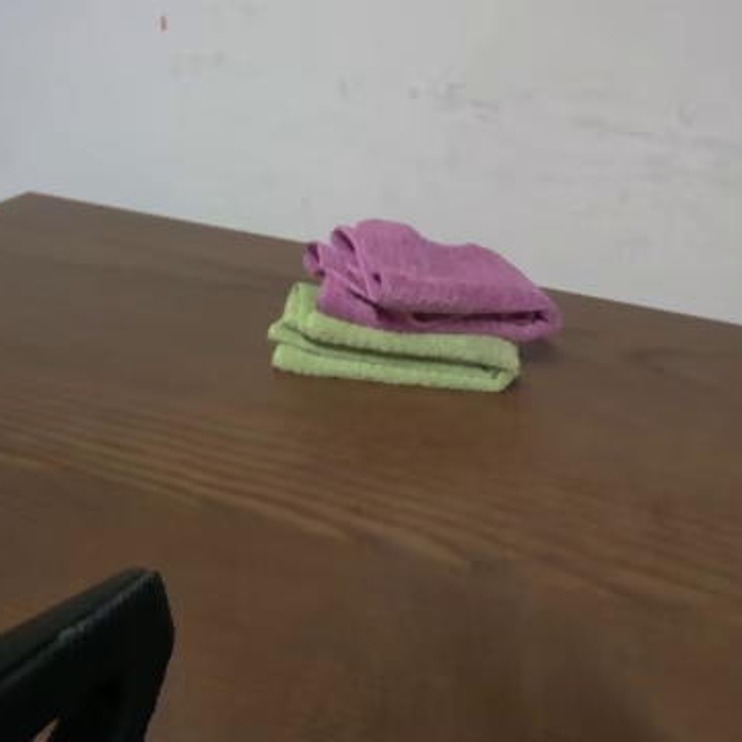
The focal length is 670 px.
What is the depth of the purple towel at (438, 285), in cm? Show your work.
Physical span: about 17.2 cm
Opposite edges: (306, 259), (557, 309)
Apparent span = sqrt((557 - 306)^2 + (309 - 259)^2) = 256 px
Distance = focal length * physical span / apparent span = 670 * 17.2 / 256 = 45.0 cm
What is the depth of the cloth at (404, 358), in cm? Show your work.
Physical span: about 15.6 cm
Opposite edges: (277, 321), (505, 387)
Apparent span = sqrt((505 - 277)^2 + (387 - 321)^2) = 237 px
Distance = focal length * physical span / apparent span = 670 * 15.6 / 237 = 44.1 cm
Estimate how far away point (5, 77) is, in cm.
65.9
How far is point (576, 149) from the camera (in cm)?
59.4
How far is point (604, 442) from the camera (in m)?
0.424
